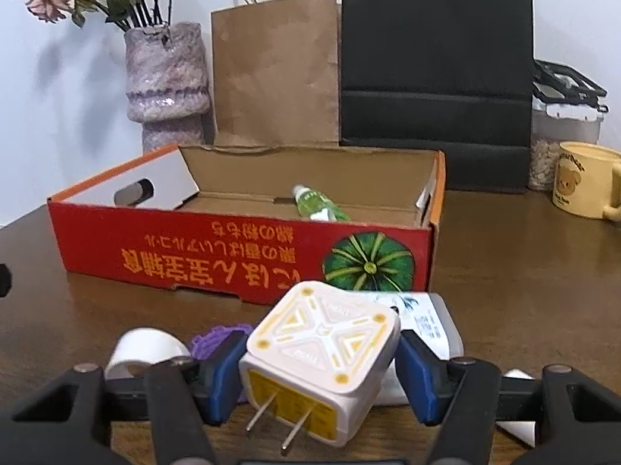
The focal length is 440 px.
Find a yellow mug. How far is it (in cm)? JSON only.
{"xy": [594, 183], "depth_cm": 45.3}
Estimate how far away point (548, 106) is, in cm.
50.7
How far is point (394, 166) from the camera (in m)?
0.475
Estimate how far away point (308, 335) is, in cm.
12.6
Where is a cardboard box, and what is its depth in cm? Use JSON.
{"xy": [201, 218], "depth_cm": 29.5}
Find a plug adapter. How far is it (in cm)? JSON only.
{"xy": [314, 363], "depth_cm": 11.8}
